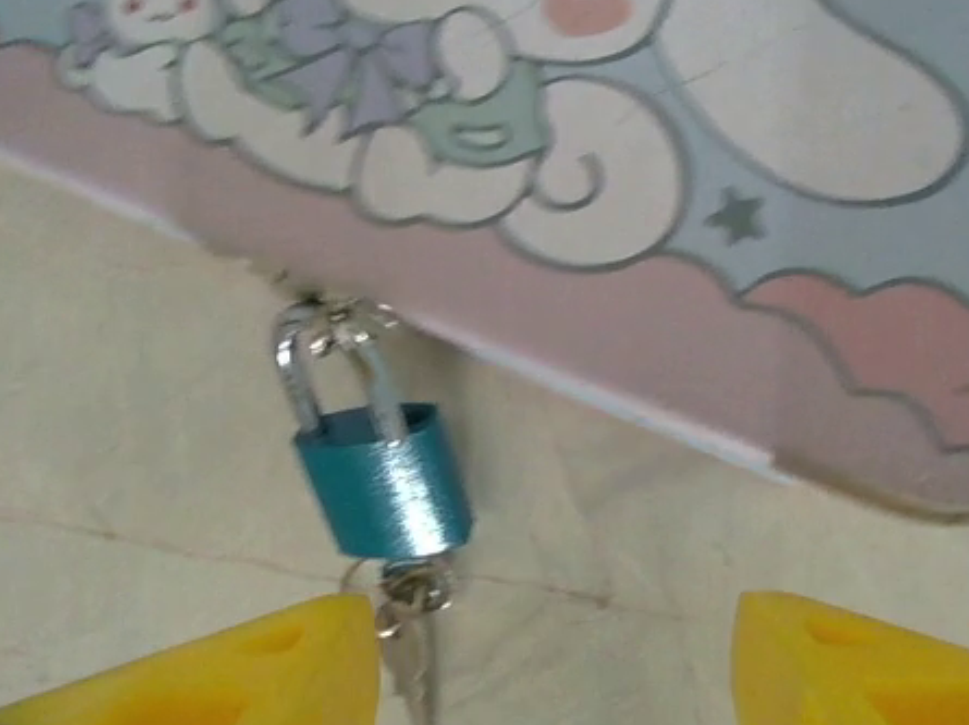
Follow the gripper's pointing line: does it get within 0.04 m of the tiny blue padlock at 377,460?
yes

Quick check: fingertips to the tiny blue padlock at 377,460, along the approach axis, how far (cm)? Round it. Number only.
4

